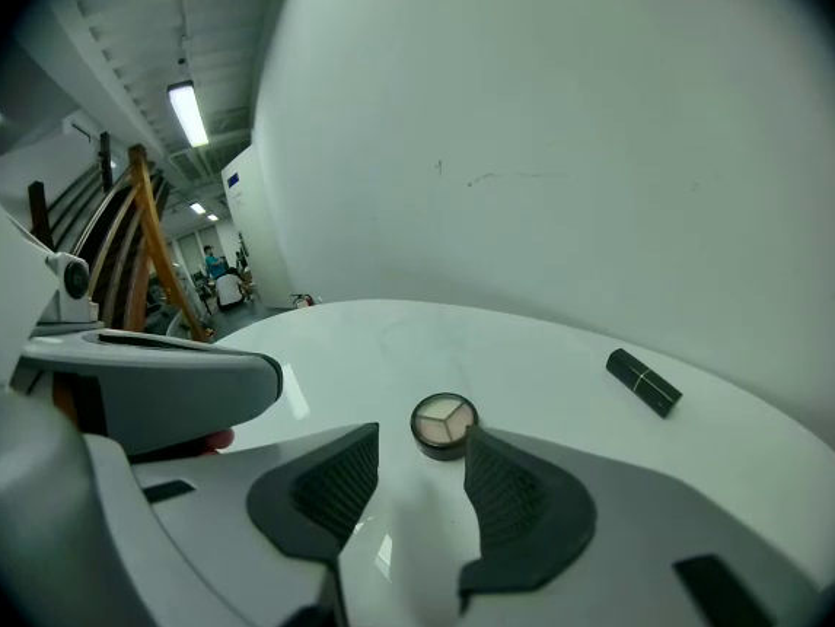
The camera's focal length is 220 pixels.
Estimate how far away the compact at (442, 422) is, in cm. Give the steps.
Actual size ≈ 4.8 cm
Opposite edges: (427, 454), (456, 394)
Size in pixels = sqrt((456 - 427)^2 + (454 - 394)^2) = 67 px
Depth = focal length * actual size / size in pixels = 220 * 4.8 / 67 = 15.8 cm
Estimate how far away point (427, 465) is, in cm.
13.8
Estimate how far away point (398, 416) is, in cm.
18.0
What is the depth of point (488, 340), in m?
0.253
